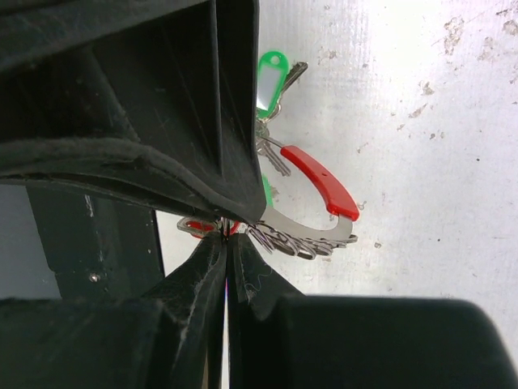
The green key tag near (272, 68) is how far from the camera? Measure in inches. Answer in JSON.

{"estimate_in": 9.9}

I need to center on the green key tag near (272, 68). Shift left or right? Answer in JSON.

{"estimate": "right"}

